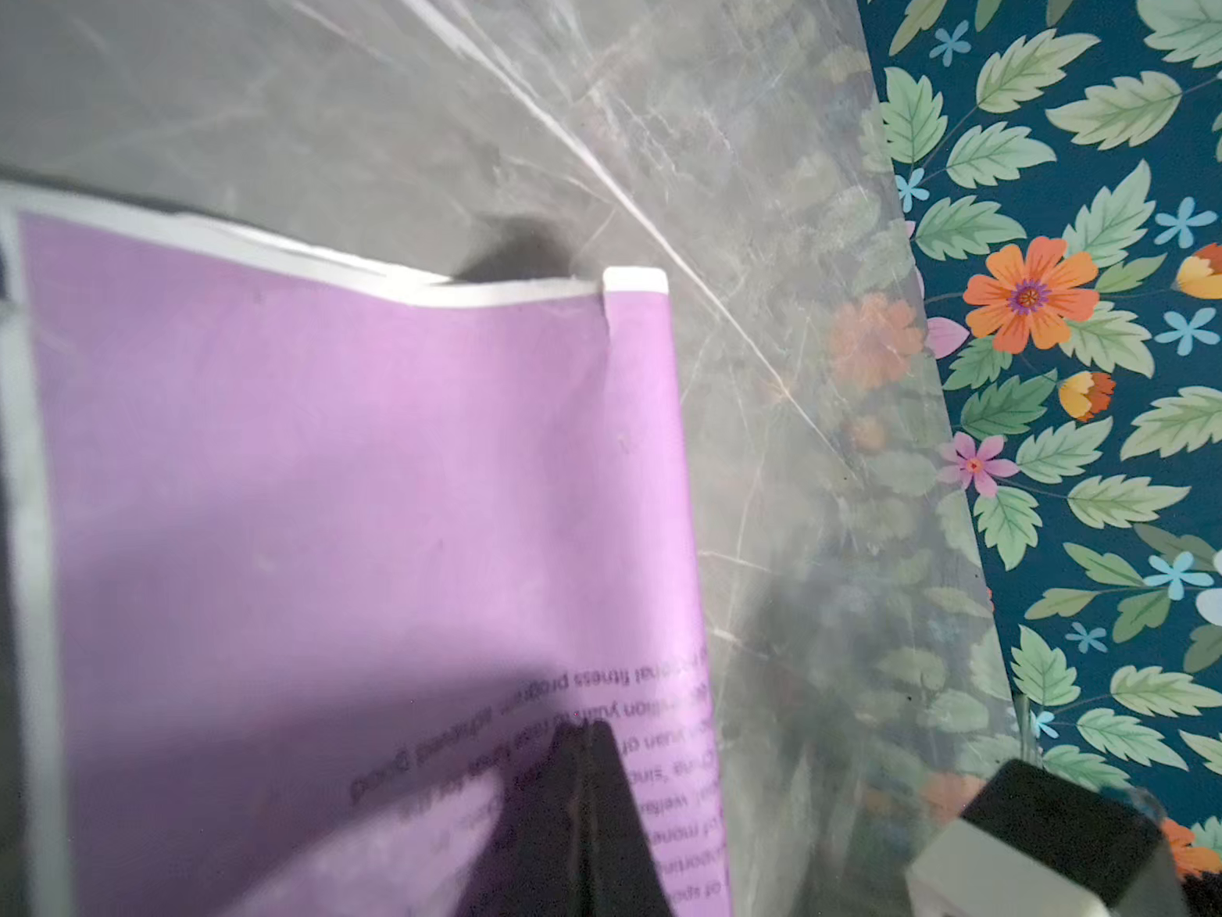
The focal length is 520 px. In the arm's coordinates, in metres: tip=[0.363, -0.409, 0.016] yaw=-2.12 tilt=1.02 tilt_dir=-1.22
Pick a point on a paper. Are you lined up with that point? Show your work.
Paper: pixel (355, 482)
Spot straight below the gripper: (570, 740)
Gap right in the picture ≈ -0.045 m
Gap up in the picture ≈ 0.039 m
Picture right, in the arm's axes = (cos(yaw), sin(yaw)) = (cos(-2.12), sin(-2.12)) = (-0.522, -0.853)
Picture up, in the arm's axes = (-sin(yaw), cos(yaw)) = (0.853, -0.522)
Move = gap right · picture right + gap up · picture up = -0.045 · (-0.522, -0.853) + 0.039 · (0.853, -0.522) = (0.057, 0.018) m
New position = tip + move = (0.363, -0.409) + (0.057, 0.018) = (0.420, -0.391) m
Length of the move = √(0.057² + 0.018²) = 0.060 m
Lined up (within 0.02 m)? 0.060 ≥ 0.02, so no
